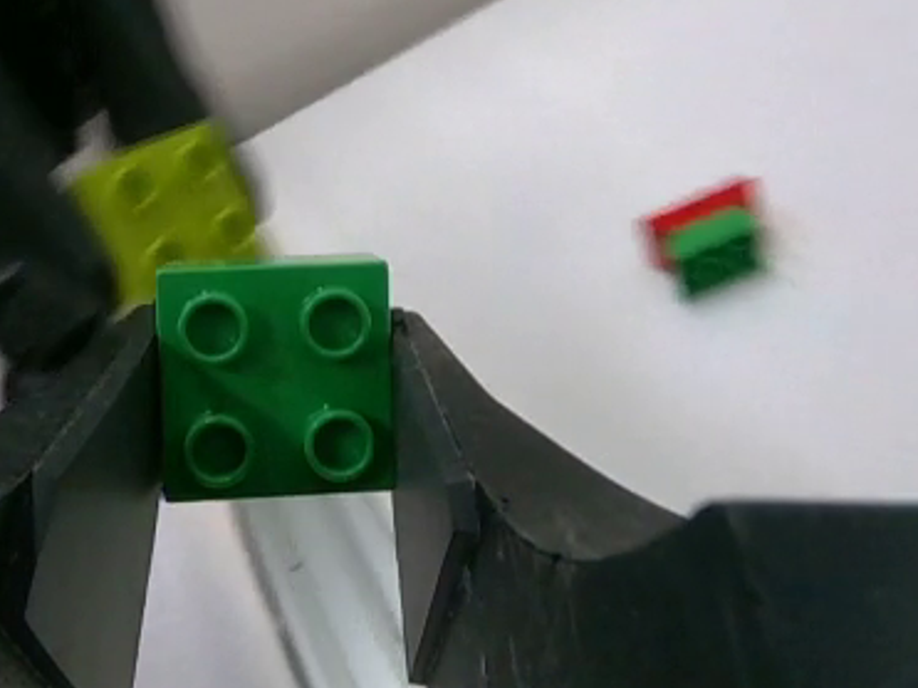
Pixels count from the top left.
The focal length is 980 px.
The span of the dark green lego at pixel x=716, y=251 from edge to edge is 4.5 centimetres.
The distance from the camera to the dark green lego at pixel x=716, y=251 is 49.3 centimetres.
